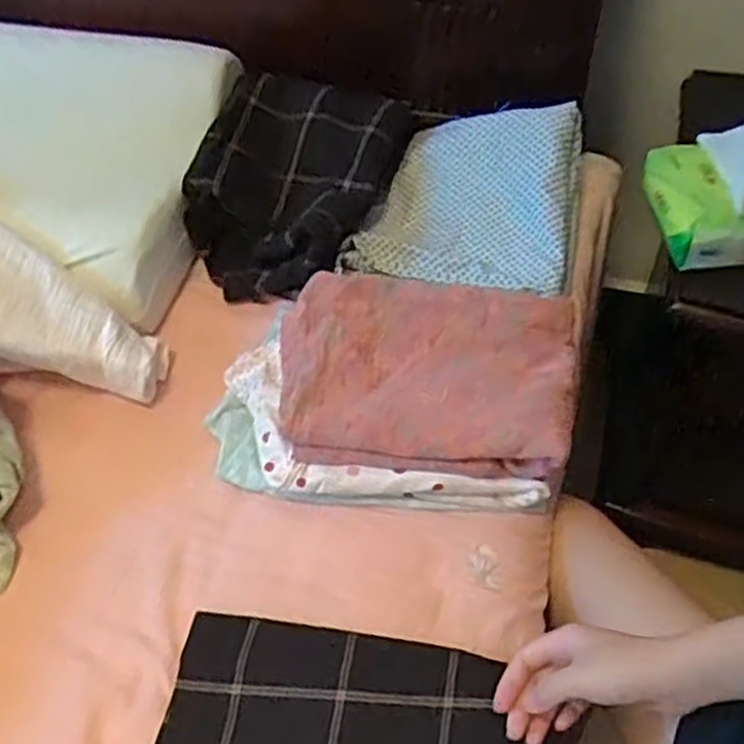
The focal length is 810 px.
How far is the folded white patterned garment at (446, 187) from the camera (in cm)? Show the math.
Edges: (340, 255), (568, 255)
Actual span ~ 23.4 cm
Apparent span = 568 - 340 = 228 px
Distance from the camera = focal length * actual span / apparent span = 810 * 23.4 / 228 = 83.1 cm
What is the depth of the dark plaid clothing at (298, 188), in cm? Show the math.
Edges: (339, 87), (227, 301)
Actual span ~ 26.2 cm
Apparent span = sqrt((339 - 227)**2 + (301 - 87)**2) = 242 px
Distance from the camera = focal length * actual span / apparent span = 810 * 26.2 / 242 = 87.7 cm
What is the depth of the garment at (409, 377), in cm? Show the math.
Edges: (280, 363), (578, 386)
Actual span ~ 25.3 cm
Apparent span = sqrt((578 - 280)**2 + (386 - 363)**2) = 299 px
Distance from the camera = focal length * actual span / apparent span = 810 * 25.3 / 299 = 68.5 cm
